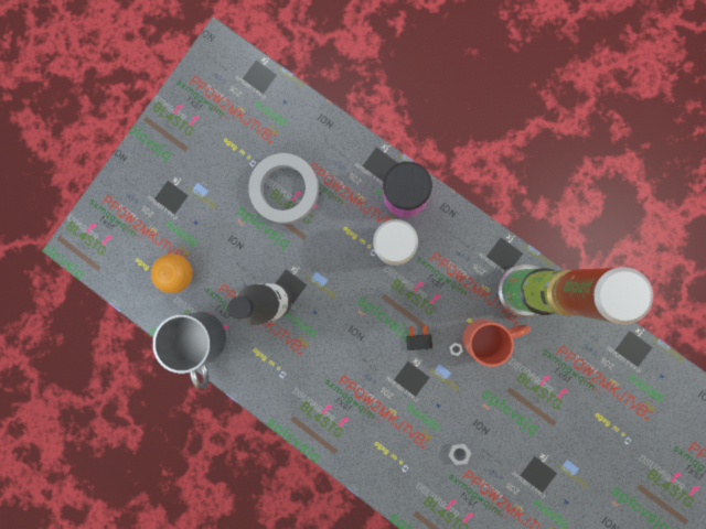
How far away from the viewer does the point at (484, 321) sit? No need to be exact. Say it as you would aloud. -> ninety-one centimetres
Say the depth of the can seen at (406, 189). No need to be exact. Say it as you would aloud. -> eighty-six centimetres
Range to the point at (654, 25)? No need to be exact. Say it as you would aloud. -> one hundred seventy-five centimetres
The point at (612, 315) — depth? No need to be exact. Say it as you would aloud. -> fifty-three centimetres
